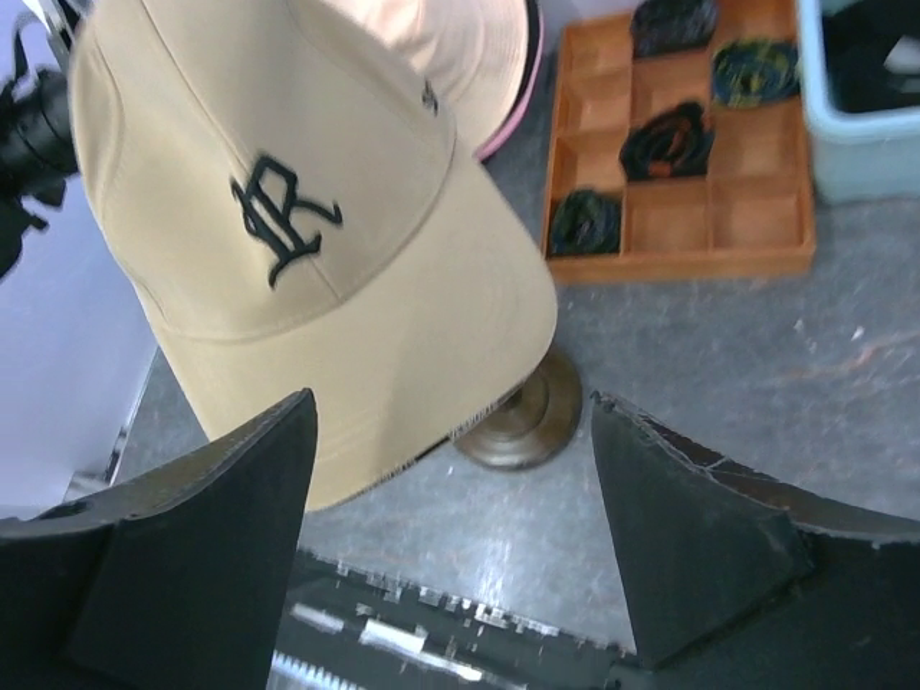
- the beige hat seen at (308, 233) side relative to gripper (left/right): left
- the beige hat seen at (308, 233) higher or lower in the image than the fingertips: higher
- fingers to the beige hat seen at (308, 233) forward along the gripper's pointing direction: 3.5 in
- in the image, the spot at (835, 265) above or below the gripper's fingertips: above
